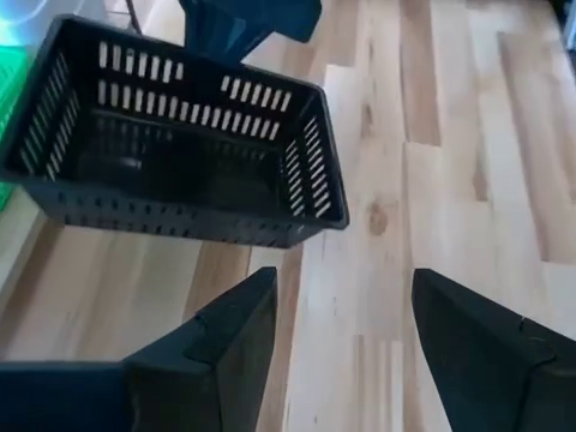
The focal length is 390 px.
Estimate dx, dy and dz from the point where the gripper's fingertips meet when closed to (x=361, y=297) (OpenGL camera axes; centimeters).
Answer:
(4.4, -4.8, -21.6)

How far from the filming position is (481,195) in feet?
1.240

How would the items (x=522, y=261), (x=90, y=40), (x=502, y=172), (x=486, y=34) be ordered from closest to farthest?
(x=90, y=40)
(x=522, y=261)
(x=502, y=172)
(x=486, y=34)

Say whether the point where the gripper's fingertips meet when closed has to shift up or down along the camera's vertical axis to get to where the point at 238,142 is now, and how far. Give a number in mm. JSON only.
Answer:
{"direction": "up", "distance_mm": 73}

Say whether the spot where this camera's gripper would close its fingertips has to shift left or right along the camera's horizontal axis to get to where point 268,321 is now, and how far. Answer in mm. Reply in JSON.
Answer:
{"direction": "left", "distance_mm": 23}

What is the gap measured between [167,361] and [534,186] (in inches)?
16.92

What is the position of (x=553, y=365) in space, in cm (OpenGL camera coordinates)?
(4.0, -2.2, -5.5)

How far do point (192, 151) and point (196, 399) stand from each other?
23.7cm

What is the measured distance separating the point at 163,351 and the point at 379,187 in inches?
13.29

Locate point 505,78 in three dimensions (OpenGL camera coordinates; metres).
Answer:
(0.273, 0.172, -0.465)

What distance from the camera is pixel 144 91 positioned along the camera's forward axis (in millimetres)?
259

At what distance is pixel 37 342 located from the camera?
30.1 cm

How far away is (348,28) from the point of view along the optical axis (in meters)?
0.496

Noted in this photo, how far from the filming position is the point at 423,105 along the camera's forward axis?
0.436 meters

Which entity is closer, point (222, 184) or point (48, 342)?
point (222, 184)

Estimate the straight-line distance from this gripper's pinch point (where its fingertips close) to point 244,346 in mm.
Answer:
46

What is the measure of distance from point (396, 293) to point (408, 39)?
345mm

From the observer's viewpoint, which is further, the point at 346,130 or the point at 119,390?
the point at 346,130

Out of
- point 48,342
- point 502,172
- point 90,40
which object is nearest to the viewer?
point 90,40

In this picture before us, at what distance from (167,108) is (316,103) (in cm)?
10.1

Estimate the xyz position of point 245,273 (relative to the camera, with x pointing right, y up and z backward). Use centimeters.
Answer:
(-3.5, -4.8, -33.2)

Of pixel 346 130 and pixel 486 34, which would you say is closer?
pixel 346 130

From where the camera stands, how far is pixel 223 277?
33.0cm

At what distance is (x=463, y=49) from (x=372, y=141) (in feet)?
0.693

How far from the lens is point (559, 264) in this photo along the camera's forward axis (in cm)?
34.2

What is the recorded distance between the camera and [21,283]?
32.3cm

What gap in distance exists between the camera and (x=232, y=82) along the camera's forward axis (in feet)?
0.825
